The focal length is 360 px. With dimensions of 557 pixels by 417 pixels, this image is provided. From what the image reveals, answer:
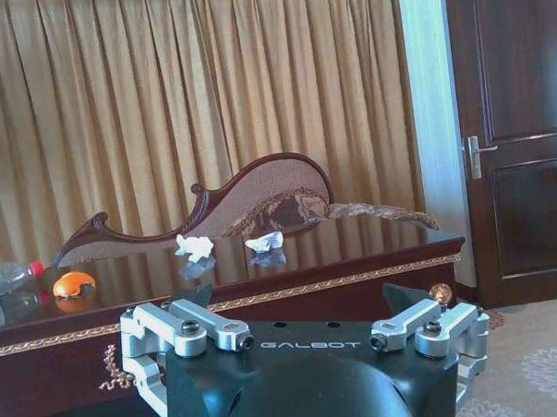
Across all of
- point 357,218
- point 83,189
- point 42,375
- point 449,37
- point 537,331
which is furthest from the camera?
point 83,189

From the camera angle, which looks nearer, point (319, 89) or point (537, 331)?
point (537, 331)

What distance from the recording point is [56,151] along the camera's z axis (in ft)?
8.038

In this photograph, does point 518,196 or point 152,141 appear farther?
point 152,141

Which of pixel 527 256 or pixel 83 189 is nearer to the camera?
pixel 527 256

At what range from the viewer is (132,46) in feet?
8.192

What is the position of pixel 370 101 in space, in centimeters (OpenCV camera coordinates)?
(73.4, -85.5, 284.7)

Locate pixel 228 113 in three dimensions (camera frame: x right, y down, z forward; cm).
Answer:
(-36.4, -69.6, 264.6)

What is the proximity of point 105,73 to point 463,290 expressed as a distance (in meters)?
2.754

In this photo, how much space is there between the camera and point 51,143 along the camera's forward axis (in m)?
2.440

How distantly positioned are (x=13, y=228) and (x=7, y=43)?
1219 mm

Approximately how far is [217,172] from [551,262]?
2.146m

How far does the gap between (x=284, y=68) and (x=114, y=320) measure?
2.503 meters

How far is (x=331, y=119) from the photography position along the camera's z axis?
2790 mm

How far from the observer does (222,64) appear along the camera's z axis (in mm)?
2620

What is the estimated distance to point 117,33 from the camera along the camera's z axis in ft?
8.100

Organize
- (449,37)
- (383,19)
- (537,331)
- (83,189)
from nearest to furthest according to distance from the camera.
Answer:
1. (537,331)
2. (449,37)
3. (83,189)
4. (383,19)

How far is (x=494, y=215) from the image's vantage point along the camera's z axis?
2.010 metres

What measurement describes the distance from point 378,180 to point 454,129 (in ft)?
2.697

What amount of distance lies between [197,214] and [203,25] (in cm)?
142.3

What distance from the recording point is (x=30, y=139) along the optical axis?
2414mm

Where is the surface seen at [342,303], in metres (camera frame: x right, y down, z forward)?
(0.110, 0.165, 0.622)

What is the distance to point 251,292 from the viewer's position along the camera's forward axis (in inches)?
23.19
